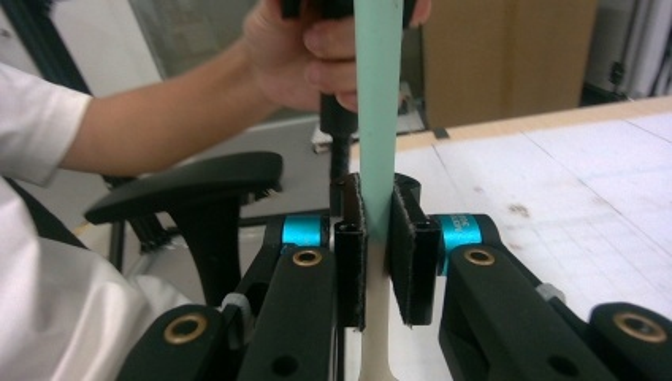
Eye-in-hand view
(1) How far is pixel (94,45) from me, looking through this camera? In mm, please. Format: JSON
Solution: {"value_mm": 2288}
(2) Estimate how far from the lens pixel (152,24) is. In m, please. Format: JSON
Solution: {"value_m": 2.222}
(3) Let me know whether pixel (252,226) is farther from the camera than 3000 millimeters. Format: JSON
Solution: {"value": false}
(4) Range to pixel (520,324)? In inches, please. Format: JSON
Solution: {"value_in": 2.1}
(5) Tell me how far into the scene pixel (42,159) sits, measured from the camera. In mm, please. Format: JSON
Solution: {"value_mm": 333}
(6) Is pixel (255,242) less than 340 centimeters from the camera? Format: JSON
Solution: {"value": true}
